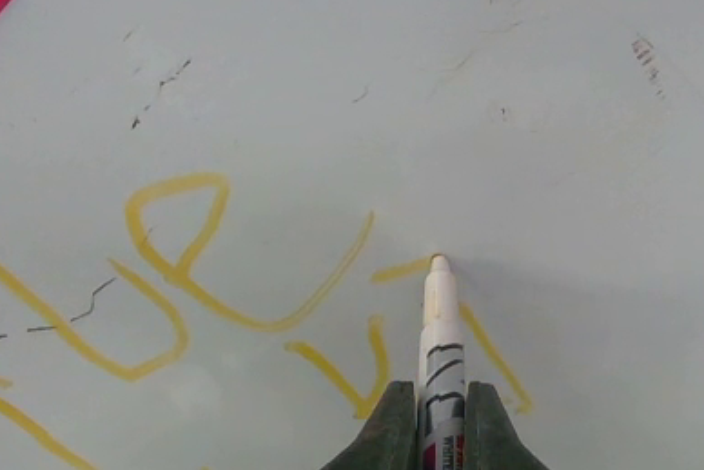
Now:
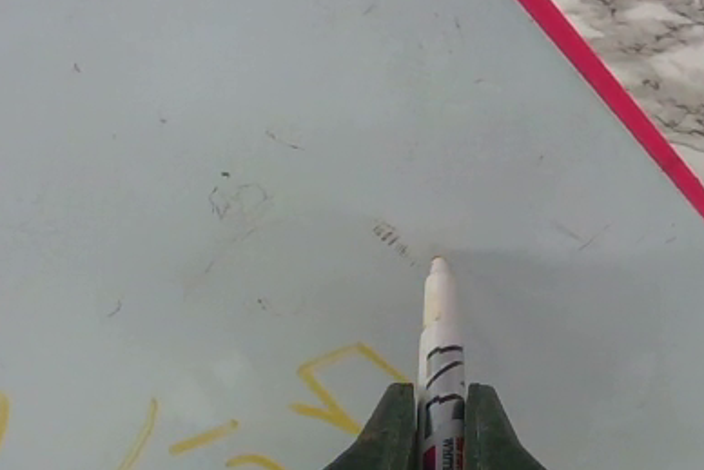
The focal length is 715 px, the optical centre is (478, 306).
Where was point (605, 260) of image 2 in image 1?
out of view
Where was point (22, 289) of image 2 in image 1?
[276, 54]
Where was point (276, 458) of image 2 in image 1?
[473, 304]
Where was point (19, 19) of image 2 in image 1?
out of view
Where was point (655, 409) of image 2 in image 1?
out of view
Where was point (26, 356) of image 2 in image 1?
[260, 137]
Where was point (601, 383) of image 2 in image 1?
out of view
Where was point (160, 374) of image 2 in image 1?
[386, 183]
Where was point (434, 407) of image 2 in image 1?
on the gripper
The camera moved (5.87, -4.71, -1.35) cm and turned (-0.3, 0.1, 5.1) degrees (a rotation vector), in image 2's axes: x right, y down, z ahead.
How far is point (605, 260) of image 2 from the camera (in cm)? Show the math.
In image 1: out of view, so can't triangulate
Estimated depth ≈ 21.2 cm
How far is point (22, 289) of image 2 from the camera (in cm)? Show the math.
In image 1: (276, 54)
Lens distortion: small
Without the rotation = (276, 54) rotated by (0.3, -0.1, -5.1) degrees = (252, 69)
Parallax in x = 252 - 22 = 230 px
Pixels from centre = 252 - 478 = -226 px
Depth = (focal length × move right - pixels from centre × move ahead) / parallax = (715 × 5.87 - (-226) × (-1.35)) / 230 = (4197.05 - 305.1) / 230 = 3891.95 / 230 = 16.9 cm
